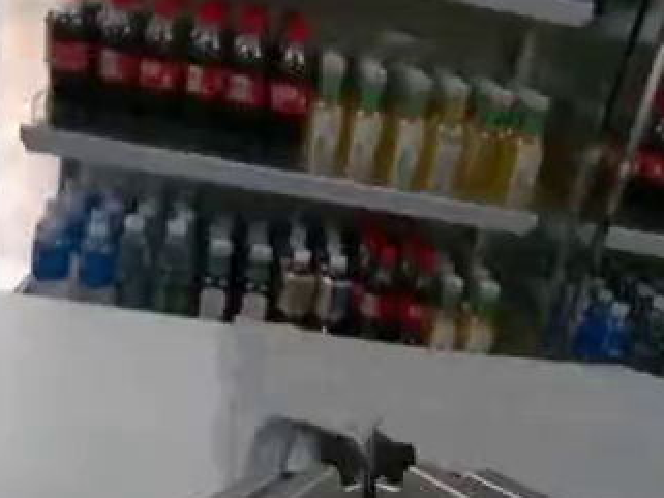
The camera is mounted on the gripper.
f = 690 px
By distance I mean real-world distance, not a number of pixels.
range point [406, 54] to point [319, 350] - 116.3 cm
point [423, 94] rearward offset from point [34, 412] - 85.1 cm
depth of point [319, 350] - 42.9 cm
